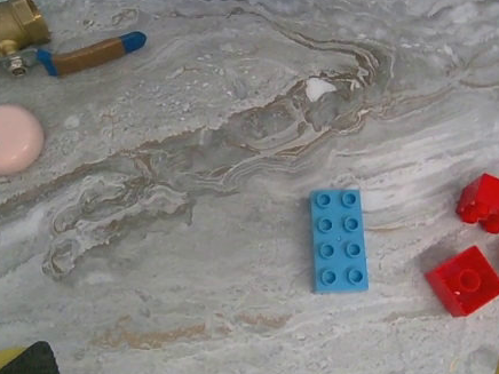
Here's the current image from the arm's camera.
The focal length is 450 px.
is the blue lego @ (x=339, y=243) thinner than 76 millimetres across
Yes.
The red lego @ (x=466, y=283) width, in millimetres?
35 millimetres.
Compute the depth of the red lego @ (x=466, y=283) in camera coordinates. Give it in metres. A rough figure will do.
0.27 metres.
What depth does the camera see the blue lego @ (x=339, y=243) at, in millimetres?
278 millimetres.
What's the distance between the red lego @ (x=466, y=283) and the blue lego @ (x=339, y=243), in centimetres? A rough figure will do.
8 centimetres.
